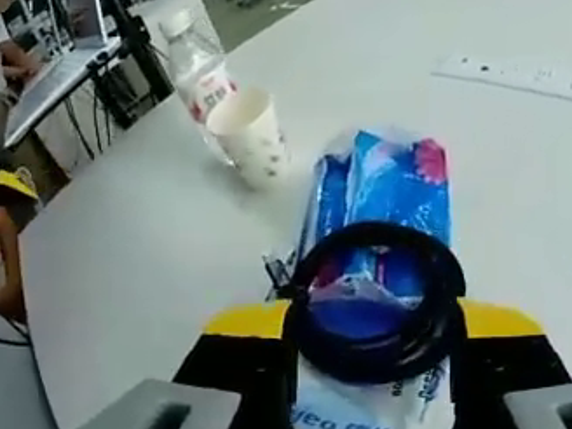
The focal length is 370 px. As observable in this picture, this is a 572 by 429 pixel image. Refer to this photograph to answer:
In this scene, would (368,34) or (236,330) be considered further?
(368,34)

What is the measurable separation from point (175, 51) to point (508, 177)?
1.046 feet

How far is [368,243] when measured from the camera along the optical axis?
0.22 metres

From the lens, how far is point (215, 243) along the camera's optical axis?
33.7 cm

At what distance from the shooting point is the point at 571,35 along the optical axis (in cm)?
32.6

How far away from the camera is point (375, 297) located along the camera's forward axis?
0.20 metres

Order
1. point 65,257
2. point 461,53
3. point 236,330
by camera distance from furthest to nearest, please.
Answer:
point 65,257, point 461,53, point 236,330

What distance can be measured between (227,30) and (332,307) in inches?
152.30

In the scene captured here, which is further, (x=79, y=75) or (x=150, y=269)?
(x=79, y=75)

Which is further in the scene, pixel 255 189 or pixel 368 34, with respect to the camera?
pixel 368 34

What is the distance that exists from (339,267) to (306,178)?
0.469 ft

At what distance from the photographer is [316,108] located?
423mm

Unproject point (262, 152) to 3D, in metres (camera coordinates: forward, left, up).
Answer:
(0.317, 0.021, 0.053)

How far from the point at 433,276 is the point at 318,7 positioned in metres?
0.69

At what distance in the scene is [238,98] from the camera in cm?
34.8

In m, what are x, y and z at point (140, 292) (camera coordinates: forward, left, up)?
(0.333, 0.142, -0.079)

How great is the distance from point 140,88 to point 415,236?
297.1 centimetres

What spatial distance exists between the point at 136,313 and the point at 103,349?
53 mm

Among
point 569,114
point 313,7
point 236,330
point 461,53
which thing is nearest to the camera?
point 236,330

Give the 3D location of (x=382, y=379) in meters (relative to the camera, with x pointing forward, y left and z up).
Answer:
(0.184, -0.048, -0.093)

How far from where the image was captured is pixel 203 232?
0.35 m

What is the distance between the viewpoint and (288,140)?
401mm

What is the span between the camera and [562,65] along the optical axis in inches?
11.88
